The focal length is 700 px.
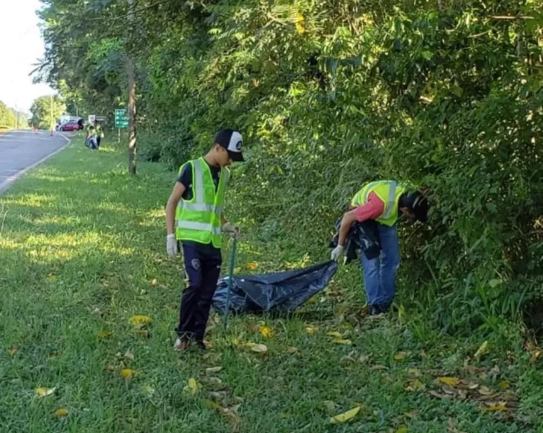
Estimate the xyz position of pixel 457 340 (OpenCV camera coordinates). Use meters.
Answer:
(1.37, 0.92, 5.20)

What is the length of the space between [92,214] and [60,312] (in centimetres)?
552

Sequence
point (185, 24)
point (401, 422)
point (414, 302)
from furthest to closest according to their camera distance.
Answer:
point (185, 24), point (414, 302), point (401, 422)

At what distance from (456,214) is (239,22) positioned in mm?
3489

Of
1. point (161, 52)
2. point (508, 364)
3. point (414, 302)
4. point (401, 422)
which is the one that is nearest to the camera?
point (401, 422)

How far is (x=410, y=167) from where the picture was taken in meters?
5.27

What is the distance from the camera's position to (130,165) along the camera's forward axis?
18.6m

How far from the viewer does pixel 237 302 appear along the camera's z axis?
6.16 m

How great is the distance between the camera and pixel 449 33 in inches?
178

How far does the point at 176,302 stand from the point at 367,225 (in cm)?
186

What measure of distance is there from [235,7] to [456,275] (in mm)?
4238

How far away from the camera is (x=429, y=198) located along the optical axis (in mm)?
5320

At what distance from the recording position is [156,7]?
400 inches

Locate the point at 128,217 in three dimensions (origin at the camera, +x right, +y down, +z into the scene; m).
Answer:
(-2.26, 0.01, 11.09)

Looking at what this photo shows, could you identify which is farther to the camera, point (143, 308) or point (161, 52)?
point (161, 52)

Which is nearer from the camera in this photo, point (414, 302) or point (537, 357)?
point (537, 357)

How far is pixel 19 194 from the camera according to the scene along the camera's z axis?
45.2 ft

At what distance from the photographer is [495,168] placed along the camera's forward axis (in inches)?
178

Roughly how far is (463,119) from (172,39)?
8.45 metres

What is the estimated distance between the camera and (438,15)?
4.50 m

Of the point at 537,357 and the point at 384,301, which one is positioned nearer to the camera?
the point at 537,357

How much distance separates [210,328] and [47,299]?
5.00ft

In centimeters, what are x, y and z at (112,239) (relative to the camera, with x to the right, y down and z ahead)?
(-205, 29, 907)
